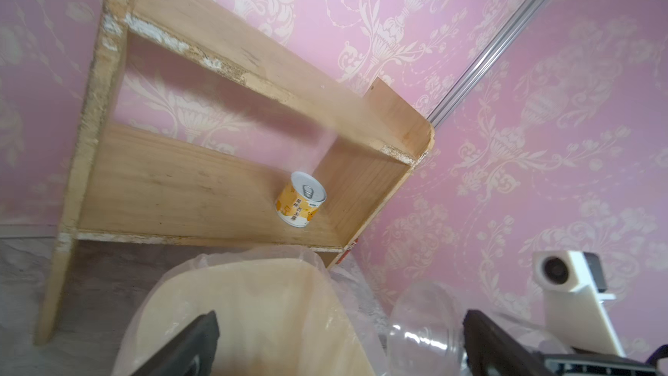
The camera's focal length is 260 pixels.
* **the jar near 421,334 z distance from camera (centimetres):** 14.8
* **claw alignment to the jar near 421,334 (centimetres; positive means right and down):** (4.6, 5.4)
